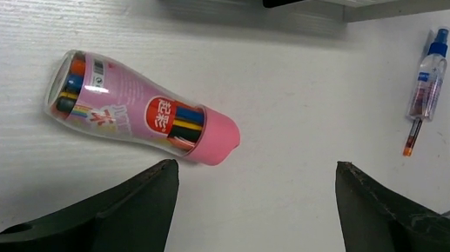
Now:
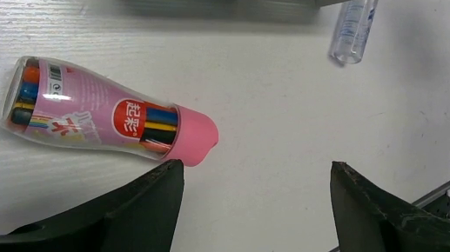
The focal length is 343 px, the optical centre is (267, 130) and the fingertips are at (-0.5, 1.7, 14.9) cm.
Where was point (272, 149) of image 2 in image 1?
[289, 157]
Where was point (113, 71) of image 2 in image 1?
[148, 69]
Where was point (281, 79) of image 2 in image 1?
[304, 89]
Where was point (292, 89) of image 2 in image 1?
[313, 100]
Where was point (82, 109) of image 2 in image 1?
[119, 103]
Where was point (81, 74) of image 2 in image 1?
[120, 70]
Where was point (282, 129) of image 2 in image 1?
[300, 138]
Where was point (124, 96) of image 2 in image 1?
[157, 93]
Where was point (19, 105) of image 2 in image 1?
[65, 94]
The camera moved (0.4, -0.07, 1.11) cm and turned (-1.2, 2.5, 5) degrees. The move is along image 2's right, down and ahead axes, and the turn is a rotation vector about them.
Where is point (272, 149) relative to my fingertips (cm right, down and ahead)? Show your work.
Same point in image 1: (289, 157)
Lens distortion: small
Without the rotation = (289, 157) rotated by (1.2, -2.5, -5) degrees = (276, 148)
Parallax in x = 276 - 272 = 4 px, too small to triangulate
Depth by eye: about 34.3 cm
Right of the camera = (x - centre x) * depth / focal length = (272 - 267) * 34.3 / 343 = 0.5 cm
Down from the camera = (y - centre y) * depth / focal length = (149 - 130) * 34.3 / 343 = 1.9 cm
From the fingertips = (right, down, depth) - fingertips = (0.5, 1.9, 34.3) - (-0.5, 1.7, 14.9) = (1.0, 0.2, 19.4) cm
Between the fingers? no
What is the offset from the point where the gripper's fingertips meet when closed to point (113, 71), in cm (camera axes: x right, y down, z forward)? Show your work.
Same point in image 1: (148, 69)
Lens distortion: small
Without the rotation = (148, 69) rotated by (1.2, -2.5, -5) degrees = (125, 72)
Parallax in x = 125 - 113 = 12 px
Pixels from centre = 125 - 267 = -142 px
Depth = (focal length * move right - pixels from centre * move ahead) / parallax = (343 * 0.4 - (-142) * 1.11) / 12 = (137.2 - (-157.62)) / 12 = 294.82 / 12 = 24.6 cm
Right of the camera = (x - centre x) * depth / focal length = (113 - 267) * 24.6 / 343 = -11.0 cm
Down from the camera = (y - centre y) * depth / focal length = (71 - 130) * 24.6 / 343 = -4.2 cm
From the fingertips = (right, down, depth) - fingertips = (-11.0, -4.2, 24.6) - (-0.5, 1.7, 14.9) = (-10.5, -5.9, 9.7) cm
Between the fingers? no
